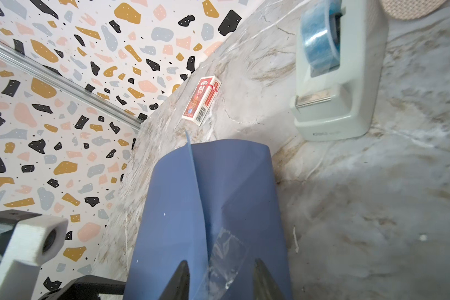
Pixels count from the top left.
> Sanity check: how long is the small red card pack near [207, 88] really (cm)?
Roughly 8.9 centimetres.
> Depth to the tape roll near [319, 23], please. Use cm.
The tape roll near [319, 23] sits about 13.7 centimetres away.
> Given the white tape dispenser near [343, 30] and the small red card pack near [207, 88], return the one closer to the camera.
The white tape dispenser is in front.
